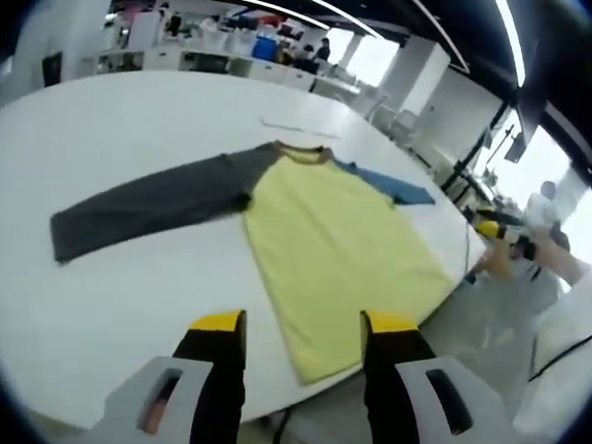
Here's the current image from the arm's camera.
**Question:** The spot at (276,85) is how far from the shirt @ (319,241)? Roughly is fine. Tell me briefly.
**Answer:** Around 1029 millimeters.

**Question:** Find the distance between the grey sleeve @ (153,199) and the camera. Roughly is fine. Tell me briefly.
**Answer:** The camera is 252 millimeters from the grey sleeve @ (153,199).

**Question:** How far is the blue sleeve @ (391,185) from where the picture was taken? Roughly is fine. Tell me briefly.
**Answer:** Close to 568 millimeters.

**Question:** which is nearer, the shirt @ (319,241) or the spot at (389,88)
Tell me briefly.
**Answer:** The shirt @ (319,241) is the nearer one.

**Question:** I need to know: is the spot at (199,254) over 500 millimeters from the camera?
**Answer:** nope

